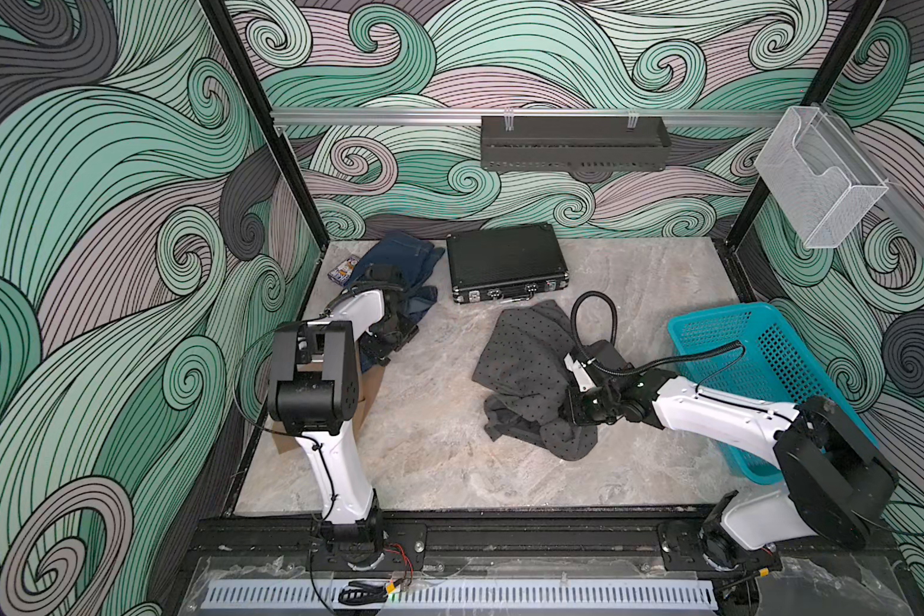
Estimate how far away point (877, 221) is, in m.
0.799
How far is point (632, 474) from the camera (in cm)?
83.3
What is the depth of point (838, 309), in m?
0.896
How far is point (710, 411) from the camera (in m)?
0.544
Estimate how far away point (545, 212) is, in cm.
121.7
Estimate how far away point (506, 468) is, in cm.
84.3
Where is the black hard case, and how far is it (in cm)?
(503, 261), 112.9 cm
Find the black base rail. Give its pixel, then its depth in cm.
(866, 542), 42.1 cm
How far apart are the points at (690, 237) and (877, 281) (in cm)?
50.1
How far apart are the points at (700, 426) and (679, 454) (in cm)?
35.2
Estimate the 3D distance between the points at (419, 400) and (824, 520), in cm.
71.3
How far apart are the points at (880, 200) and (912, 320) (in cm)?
21.2
